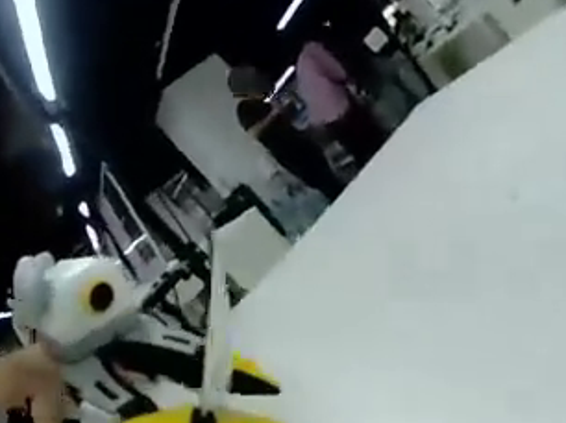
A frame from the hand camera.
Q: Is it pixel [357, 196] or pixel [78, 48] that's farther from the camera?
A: My answer is pixel [78, 48].
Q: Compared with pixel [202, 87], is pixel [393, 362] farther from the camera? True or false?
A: false
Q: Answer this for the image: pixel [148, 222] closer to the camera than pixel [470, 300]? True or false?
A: false
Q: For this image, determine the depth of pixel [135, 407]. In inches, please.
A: Pixel [135, 407] sits about 8.2 inches away.
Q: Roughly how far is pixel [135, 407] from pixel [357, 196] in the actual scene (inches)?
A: Just about 22.6 inches.
